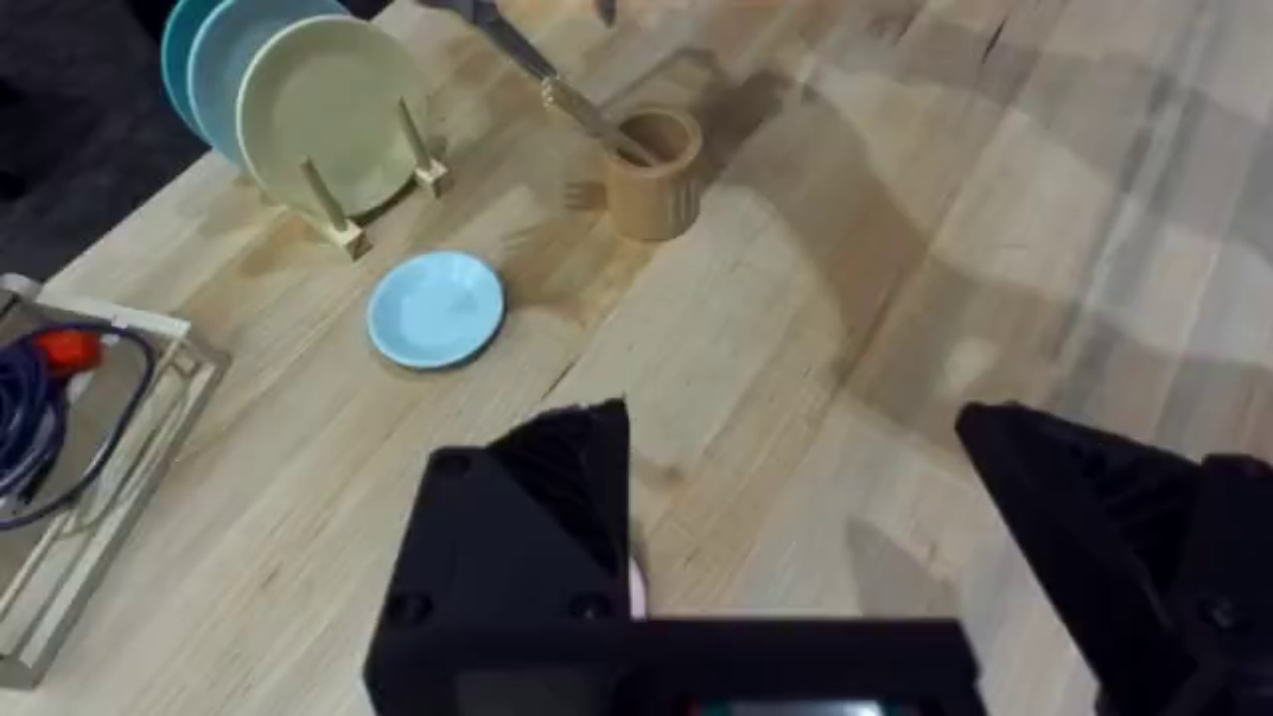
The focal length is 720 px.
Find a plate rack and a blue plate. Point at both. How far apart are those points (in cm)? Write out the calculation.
Plate rack: pixel (349, 237), depth ≈ 44.2 cm
Blue plate: pixel (436, 311), depth ≈ 42.9 cm
Gap across the image ≈ 7.3 cm
Depth gap = 44.2 − 42.9 = 1.3 cm
Straight-line distance = √(gap across the image² + depth gap²) = √(7.3² + 1.3²) = 7.4 cm
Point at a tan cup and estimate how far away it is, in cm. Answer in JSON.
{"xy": [653, 170], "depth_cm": 41.2}
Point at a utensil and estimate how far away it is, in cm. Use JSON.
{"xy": [577, 110], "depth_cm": 40.5}
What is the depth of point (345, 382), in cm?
41.3
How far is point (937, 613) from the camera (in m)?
0.339
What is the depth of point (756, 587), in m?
0.348
